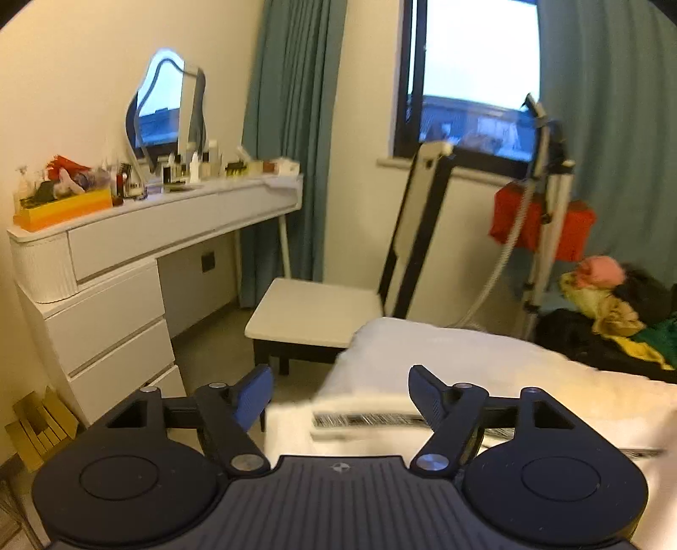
For point <607, 287> versus point <244, 277>, closer to the camera is point <607, 287>.
Out of point <287, 290> and point <145, 259>, closest to the camera is point <145, 259>.
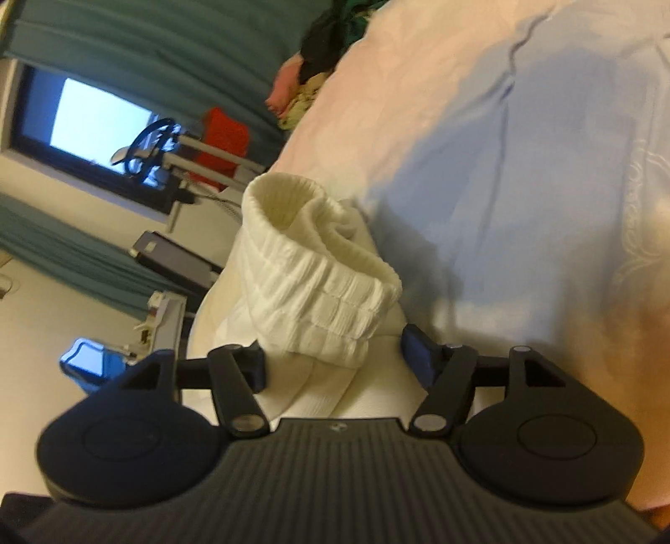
For point <570, 64> versus point <440, 151>, closer to the camera is point <570, 64>.
Out of point <438, 314> and point <164, 91>, closest to the camera is point <438, 314>.
